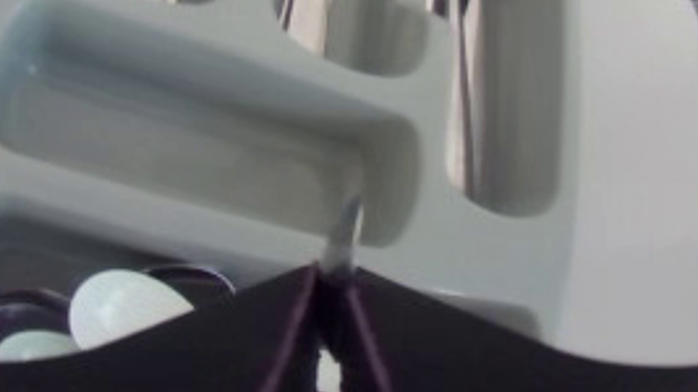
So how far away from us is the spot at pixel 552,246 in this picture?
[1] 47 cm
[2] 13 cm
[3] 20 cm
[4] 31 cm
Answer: [3]
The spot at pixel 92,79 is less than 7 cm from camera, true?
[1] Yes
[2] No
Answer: [2]
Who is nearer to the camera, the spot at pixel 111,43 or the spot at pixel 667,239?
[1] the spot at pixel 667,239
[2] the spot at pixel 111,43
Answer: [2]
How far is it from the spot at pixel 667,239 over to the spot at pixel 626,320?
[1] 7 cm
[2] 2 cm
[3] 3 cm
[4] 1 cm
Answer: [1]
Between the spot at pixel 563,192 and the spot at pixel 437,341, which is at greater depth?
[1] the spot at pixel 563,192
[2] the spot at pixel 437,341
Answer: [1]
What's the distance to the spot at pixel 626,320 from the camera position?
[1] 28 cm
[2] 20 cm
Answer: [1]
